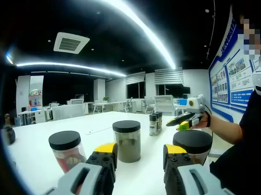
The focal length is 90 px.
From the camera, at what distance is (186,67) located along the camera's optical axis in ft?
12.457

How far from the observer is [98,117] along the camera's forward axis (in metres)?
0.913

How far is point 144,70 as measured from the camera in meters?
5.055

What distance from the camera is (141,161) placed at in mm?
223

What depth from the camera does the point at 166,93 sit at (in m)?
4.480

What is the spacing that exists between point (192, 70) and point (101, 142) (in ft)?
16.149

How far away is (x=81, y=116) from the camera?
93.8 centimetres

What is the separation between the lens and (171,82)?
427.6 cm

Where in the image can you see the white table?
(135, 182)

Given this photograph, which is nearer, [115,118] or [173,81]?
[115,118]

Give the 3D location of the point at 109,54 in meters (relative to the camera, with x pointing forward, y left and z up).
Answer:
(2.947, 0.793, 1.581)

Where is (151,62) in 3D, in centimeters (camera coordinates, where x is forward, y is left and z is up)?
(387.5, -96.0, 165.0)

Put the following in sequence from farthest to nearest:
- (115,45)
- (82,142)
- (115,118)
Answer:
1. (115,45)
2. (115,118)
3. (82,142)

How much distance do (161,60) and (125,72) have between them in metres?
2.452

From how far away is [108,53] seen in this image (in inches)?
110.99

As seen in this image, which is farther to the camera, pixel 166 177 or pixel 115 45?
pixel 115 45

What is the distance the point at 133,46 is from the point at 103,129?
270.9 cm

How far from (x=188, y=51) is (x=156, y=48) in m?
1.198
